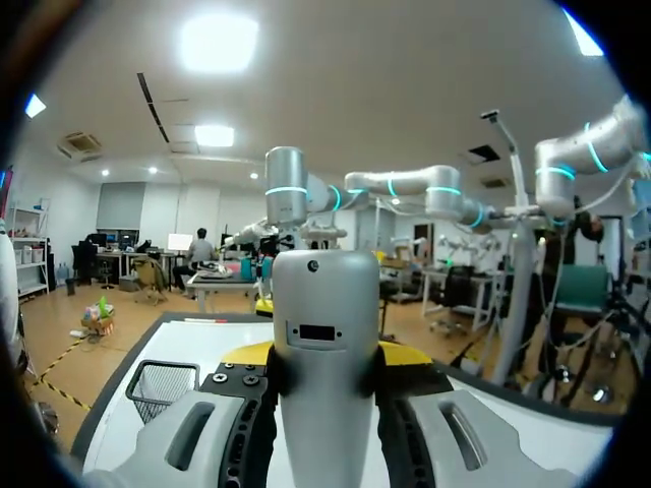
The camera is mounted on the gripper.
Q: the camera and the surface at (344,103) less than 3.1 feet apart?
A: no
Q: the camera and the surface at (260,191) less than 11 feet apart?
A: no
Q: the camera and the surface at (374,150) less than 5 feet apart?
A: no
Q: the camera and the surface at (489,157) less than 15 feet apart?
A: yes
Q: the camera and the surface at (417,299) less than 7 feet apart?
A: no
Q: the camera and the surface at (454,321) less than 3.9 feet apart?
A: no
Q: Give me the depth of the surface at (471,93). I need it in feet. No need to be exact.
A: 4 feet
